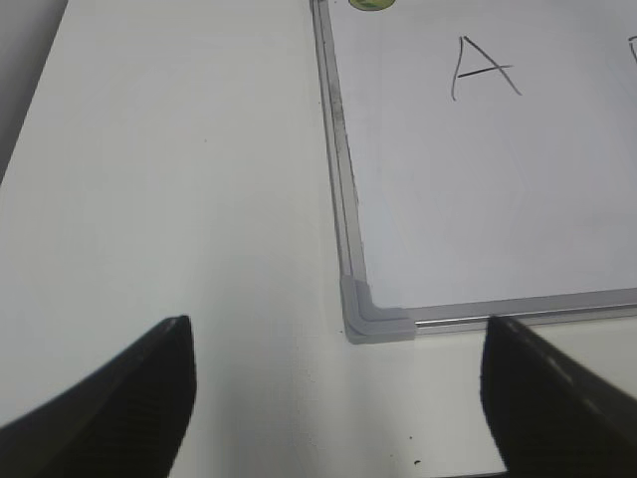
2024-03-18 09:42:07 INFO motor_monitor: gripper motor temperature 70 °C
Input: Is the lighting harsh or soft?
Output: Soft and fairly even
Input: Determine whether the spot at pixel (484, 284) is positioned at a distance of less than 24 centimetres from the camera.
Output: no
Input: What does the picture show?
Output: A grey-framed whiteboard with a handwritten letter A lies on a white surface, with blurry dark gripper fingers at the bottom.
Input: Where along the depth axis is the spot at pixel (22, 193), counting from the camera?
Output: approx. 44.0 centimetres
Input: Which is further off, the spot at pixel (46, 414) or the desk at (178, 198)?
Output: the desk at (178, 198)
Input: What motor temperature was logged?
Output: 70 °C
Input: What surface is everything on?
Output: A plain white surface
